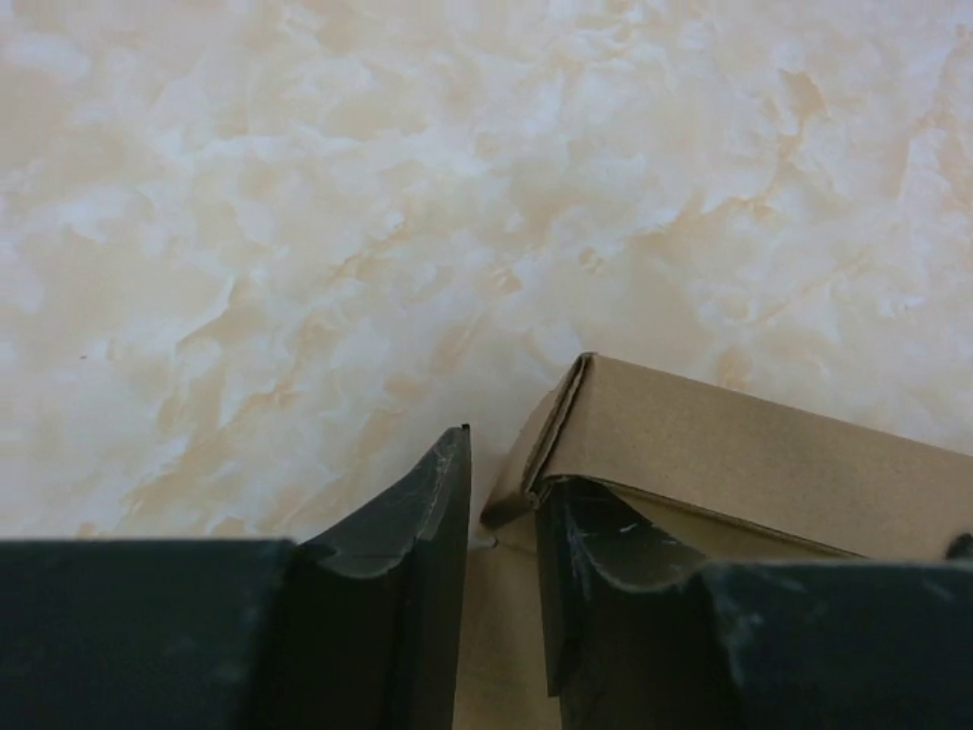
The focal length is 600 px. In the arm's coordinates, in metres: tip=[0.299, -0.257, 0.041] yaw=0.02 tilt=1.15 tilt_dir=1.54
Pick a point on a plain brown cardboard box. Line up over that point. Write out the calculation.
Plain brown cardboard box: pixel (748, 478)
Spot straight below the gripper: (489, 456)
Offset right in the picture ≈ 0.038 m
Offset up in the picture ≈ -0.013 m
Picture right, in the arm's axes = (cos(yaw), sin(yaw)) = (cos(0.02), sin(0.02)) = (1.000, 0.020)
Picture up, in the arm's axes = (-sin(yaw), cos(yaw)) = (-0.020, 1.000)
Move = offset right * picture right + offset up * picture up = 0.038 * (1.000, 0.020) + (-0.013) * (-0.020, 1.000) = (0.038, -0.012) m
New position = tip + move = (0.299, -0.257) + (0.038, -0.012) = (0.337, -0.269) m
Length of the move = sqrt(0.038^2 + (-0.012)^2) = 0.040 m
Already lined up (within 0.02 m)? 0.040 >= 0.02, so no
